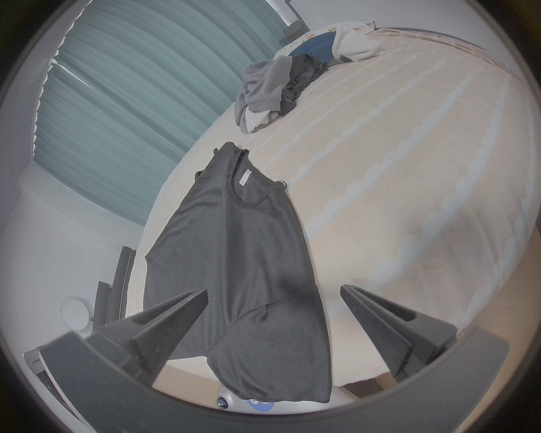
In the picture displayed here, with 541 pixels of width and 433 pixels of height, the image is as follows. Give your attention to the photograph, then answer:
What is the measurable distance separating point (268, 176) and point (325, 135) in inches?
4.40

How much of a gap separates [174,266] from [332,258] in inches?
14.16

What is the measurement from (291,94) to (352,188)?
316mm

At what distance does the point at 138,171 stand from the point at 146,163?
0.559ft

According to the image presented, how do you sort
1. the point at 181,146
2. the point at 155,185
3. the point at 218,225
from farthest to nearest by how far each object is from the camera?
the point at 155,185, the point at 181,146, the point at 218,225

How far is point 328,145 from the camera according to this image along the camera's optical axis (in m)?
0.186

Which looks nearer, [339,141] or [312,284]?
[312,284]

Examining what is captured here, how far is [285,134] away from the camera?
0.266 meters

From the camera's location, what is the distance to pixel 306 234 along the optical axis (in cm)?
15.3

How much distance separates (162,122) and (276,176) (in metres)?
1.603

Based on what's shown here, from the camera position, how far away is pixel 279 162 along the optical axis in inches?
9.29

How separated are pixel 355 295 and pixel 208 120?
1.655m

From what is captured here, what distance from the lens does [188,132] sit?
124.4 cm

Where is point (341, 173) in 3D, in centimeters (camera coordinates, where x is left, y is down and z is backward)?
(-8.3, -5.0, -15.6)

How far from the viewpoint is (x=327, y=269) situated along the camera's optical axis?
4.86 inches

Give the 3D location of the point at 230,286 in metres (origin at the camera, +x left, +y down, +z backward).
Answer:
(0.052, 0.090, -0.176)

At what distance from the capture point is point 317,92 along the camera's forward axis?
0.907 ft

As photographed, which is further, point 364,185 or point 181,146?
point 181,146

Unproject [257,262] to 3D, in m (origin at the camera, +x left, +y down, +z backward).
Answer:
(0.016, 0.055, -0.170)

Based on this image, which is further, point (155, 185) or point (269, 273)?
point (155, 185)

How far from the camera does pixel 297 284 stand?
13.1cm

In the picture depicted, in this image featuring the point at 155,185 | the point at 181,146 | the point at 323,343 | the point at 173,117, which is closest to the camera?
the point at 323,343

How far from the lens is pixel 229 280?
7.14 inches
